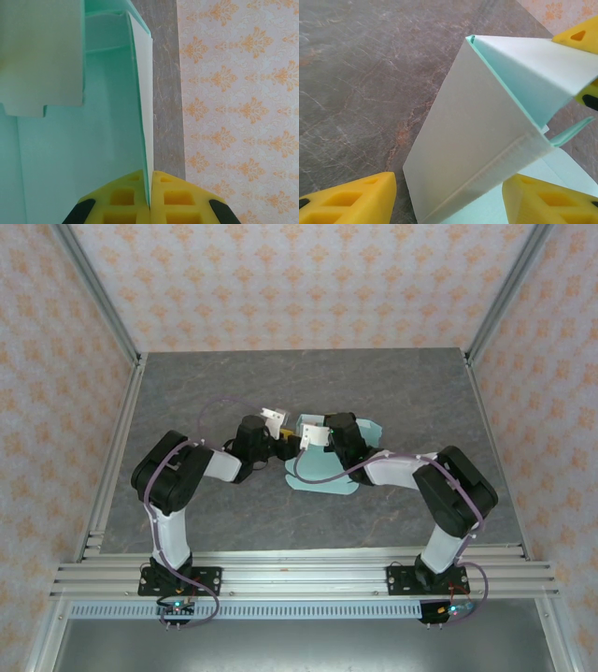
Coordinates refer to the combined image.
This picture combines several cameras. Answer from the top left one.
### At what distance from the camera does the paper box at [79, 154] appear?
0.137 meters

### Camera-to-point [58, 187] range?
0.139 meters

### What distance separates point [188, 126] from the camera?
0.473 meters

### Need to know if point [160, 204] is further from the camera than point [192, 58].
No

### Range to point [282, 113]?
0.376 meters

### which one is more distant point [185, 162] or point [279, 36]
Point [185, 162]

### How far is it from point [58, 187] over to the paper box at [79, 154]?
0.031 meters

